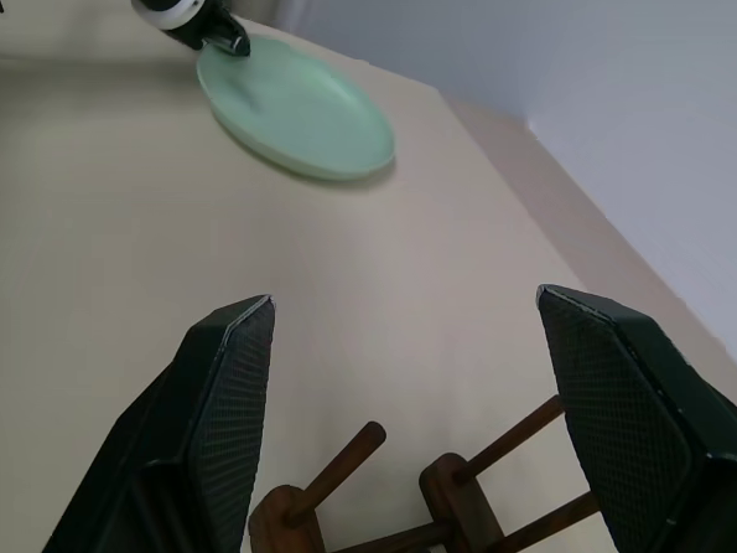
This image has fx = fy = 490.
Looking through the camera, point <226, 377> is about 0.071 metres away.
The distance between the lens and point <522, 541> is 0.233 metres.
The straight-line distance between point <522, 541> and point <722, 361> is 0.447 metres.
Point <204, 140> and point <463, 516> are 0.315 metres apart.
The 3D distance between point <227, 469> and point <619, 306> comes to 0.067 metres.
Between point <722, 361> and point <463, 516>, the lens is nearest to point <463, 516>.
